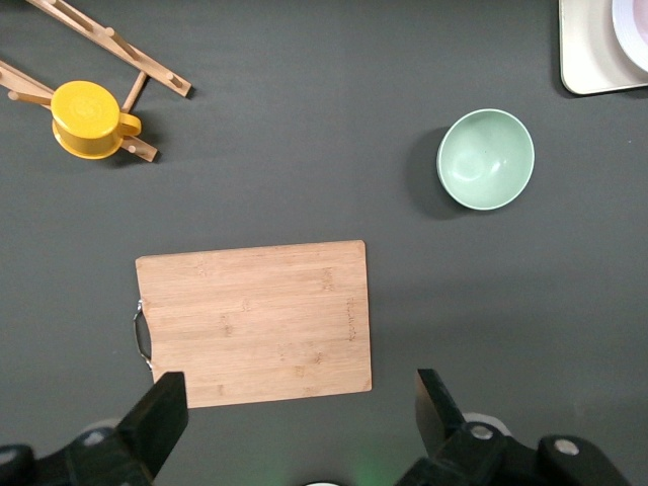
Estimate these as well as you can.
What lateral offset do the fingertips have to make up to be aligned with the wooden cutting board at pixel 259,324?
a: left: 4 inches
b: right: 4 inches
a
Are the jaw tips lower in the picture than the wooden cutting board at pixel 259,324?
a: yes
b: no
a
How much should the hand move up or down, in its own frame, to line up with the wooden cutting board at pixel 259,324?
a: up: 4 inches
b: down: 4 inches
b
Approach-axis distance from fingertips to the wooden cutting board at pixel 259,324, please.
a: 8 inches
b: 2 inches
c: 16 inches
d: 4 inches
c
